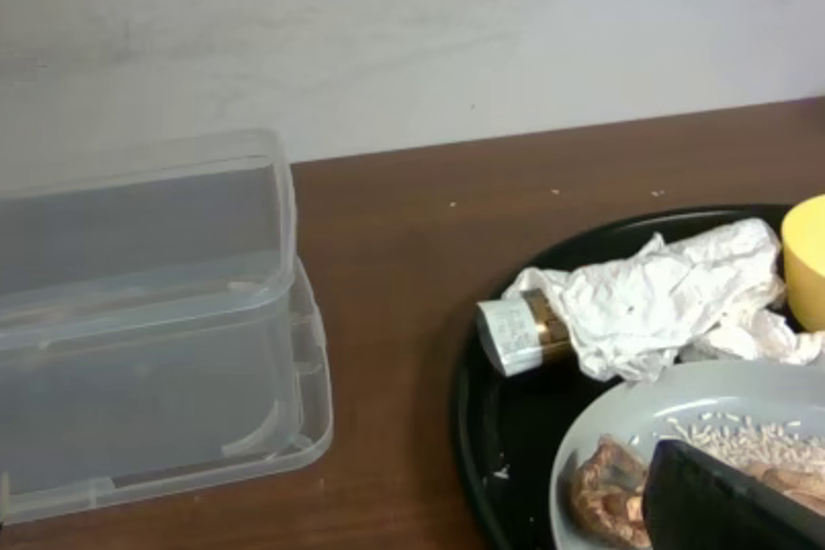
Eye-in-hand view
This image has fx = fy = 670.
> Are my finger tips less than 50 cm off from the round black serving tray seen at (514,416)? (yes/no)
Yes.
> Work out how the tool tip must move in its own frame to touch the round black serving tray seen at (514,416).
Right by 9.1 cm, down by 14.4 cm, forward by 18.3 cm.
